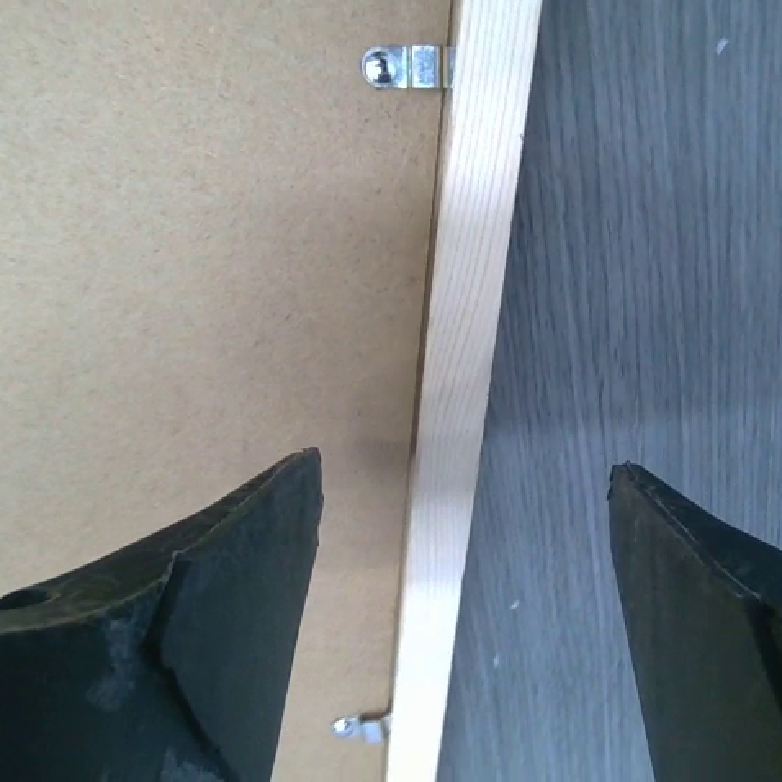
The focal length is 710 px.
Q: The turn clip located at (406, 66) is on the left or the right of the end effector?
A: left
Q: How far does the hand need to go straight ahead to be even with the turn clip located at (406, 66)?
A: 6.4 cm
